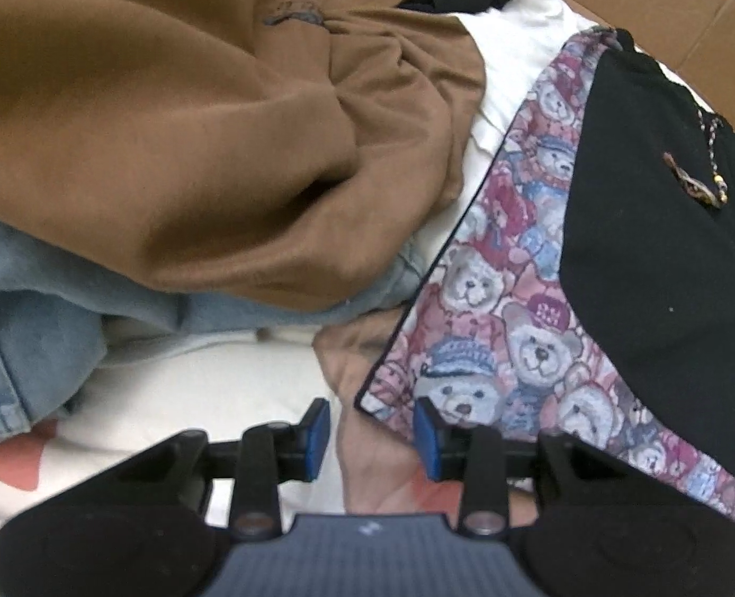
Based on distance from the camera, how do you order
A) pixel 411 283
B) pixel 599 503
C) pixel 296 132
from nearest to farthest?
pixel 599 503 < pixel 296 132 < pixel 411 283

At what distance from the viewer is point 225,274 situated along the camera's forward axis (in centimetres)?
11.8

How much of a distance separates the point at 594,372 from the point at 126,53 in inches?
9.56

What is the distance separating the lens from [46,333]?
0.103 meters

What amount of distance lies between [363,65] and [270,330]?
6.40 inches

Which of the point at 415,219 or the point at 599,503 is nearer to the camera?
the point at 599,503

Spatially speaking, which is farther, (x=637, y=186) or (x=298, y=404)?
(x=637, y=186)

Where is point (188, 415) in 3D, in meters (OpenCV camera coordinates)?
(-0.079, 0.050, 0.155)

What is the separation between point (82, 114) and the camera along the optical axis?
8.4cm

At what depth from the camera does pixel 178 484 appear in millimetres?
67

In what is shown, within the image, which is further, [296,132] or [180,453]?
[296,132]

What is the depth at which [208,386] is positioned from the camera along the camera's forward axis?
0.161 metres

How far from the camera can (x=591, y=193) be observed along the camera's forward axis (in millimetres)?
220

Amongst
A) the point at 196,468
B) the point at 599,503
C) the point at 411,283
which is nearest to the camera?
the point at 599,503

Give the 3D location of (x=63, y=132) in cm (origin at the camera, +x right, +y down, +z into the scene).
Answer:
(-8.6, -4.9, 8.1)

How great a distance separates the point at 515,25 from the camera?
0.940 ft

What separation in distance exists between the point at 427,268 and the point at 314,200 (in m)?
0.067

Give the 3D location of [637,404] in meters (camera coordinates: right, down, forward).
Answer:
(0.148, 0.056, 0.175)

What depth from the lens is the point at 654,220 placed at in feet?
0.718

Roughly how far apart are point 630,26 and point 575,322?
2.035 ft

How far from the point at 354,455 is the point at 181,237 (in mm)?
111

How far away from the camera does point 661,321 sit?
0.633ft

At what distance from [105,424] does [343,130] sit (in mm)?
171
